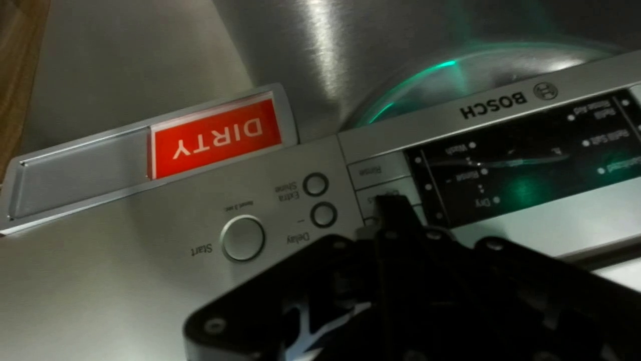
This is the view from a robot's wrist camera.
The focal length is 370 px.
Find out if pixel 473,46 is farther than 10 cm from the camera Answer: yes
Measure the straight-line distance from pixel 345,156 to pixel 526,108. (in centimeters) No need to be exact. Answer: roughly 10 cm
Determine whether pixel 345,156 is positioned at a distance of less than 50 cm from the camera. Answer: yes
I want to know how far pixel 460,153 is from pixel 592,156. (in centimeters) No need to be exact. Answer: roughly 6 cm
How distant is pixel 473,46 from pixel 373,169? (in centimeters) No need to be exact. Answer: roughly 12 cm
